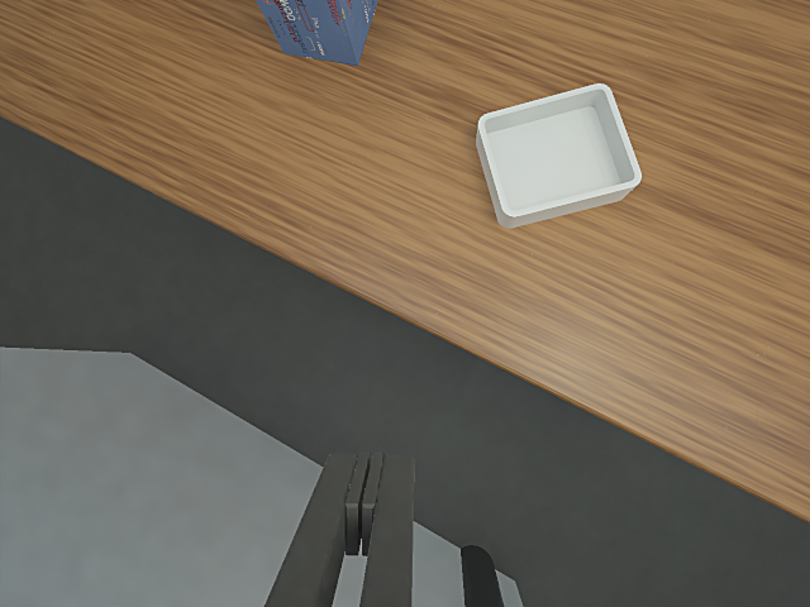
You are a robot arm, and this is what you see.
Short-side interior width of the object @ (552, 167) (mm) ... 77 millimetres
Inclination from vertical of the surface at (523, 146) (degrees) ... 90°
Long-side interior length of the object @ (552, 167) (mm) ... 92 millimetres
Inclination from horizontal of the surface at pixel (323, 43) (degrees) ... 90°
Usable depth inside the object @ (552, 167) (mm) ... 20 millimetres
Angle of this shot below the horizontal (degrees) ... 79°
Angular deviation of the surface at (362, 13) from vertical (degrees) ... 0°
